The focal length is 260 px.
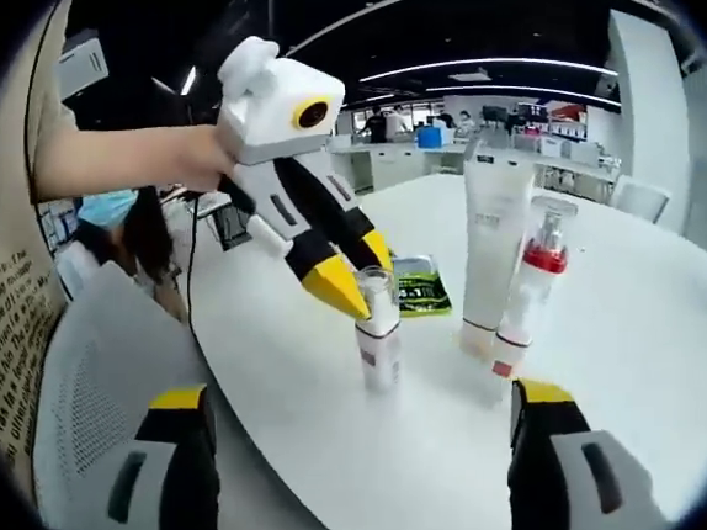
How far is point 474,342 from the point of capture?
9.66 inches

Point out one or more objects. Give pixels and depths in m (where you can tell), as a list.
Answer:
- clear cap (377, 328)
- red collar (545, 260): 0.155 m
- green-and-black packet (416, 291): 0.355 m
- tall white tube (495, 242): 0.193 m

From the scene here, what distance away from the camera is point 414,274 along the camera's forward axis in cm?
39.4

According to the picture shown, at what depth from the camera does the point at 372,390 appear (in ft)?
0.73

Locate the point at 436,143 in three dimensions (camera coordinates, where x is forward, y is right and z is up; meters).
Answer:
(2.644, 0.944, 1.406)

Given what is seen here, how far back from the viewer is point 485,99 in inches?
162.56

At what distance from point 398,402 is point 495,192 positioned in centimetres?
20.1

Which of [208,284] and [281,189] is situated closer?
[281,189]

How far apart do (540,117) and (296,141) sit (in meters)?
5.11

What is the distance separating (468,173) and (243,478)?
12.84 inches

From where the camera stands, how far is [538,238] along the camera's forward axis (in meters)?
0.16

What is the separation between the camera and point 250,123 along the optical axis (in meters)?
0.13

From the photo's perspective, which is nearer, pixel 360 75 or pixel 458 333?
pixel 458 333

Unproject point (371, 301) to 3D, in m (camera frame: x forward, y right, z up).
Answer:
(0.168, 0.012, -0.024)

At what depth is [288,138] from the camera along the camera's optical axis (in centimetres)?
15.0

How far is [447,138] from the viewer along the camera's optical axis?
9.100 feet

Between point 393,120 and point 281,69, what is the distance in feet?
15.06

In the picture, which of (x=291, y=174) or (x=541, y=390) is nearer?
(x=541, y=390)
